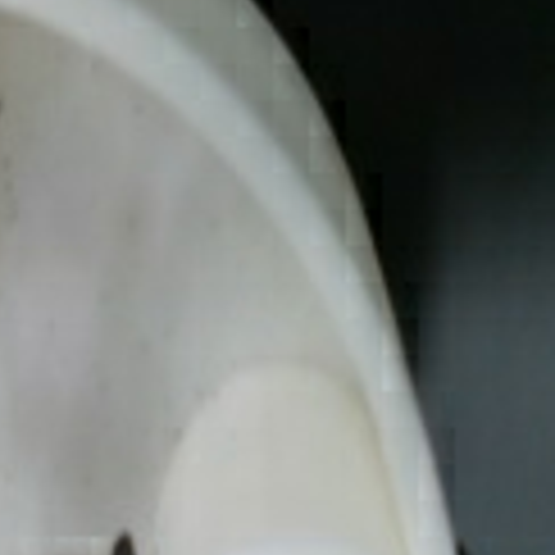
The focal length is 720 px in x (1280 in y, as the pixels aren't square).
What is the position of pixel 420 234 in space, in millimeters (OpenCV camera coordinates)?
(20, -3, 103)

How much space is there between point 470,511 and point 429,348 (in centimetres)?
1.8

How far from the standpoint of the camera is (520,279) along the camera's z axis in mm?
106

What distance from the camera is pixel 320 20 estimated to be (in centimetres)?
9.5

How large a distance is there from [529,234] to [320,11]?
36 mm

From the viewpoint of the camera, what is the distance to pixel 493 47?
9.8cm

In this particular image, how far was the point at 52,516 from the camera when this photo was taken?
0.299 ft

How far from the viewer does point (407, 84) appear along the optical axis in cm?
9.8

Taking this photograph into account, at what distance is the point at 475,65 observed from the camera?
0.098 m

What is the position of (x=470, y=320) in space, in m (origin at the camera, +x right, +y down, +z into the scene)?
(0.028, 0.004, 0.106)

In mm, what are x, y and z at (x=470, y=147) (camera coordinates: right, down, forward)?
(27, -10, 101)

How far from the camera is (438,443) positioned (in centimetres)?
11.0

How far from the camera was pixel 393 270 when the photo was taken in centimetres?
10.4

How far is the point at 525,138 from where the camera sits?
10.1cm

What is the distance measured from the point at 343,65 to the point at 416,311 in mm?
24
